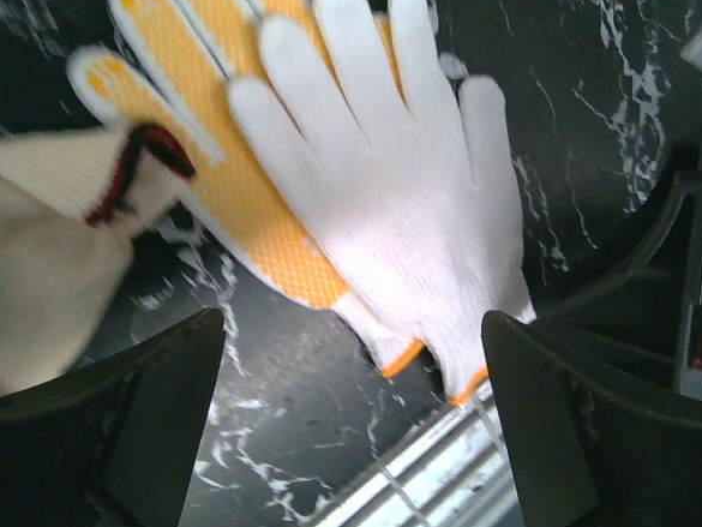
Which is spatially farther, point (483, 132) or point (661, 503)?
point (483, 132)

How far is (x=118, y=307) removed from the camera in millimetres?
211

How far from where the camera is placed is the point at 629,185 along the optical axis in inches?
13.15

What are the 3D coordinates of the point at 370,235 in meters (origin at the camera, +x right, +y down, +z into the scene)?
(0.010, -0.014, 0.237)

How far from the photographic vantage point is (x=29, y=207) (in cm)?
17.7

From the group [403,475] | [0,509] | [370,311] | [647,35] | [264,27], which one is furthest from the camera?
[647,35]

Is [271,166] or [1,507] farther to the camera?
[271,166]

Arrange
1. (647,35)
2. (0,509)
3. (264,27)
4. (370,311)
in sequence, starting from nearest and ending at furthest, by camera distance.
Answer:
(0,509) → (264,27) → (370,311) → (647,35)

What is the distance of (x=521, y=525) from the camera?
0.321 m

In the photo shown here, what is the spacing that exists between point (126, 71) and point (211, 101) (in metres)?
0.036

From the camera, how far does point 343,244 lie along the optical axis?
0.234m

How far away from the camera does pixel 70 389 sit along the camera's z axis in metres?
0.083

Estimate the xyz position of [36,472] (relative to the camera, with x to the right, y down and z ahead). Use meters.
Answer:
(-0.043, 0.028, 0.064)

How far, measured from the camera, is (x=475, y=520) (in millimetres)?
306

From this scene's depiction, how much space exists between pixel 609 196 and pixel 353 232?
0.205m

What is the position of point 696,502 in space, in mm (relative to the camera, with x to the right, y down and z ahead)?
(43, 30, 58)

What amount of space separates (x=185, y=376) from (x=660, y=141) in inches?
14.65

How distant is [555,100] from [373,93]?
13.5cm

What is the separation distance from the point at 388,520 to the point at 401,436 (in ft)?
0.171

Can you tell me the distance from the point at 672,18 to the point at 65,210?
407mm

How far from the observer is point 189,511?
0.232 meters

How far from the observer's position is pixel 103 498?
3.16 inches

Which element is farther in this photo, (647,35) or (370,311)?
(647,35)
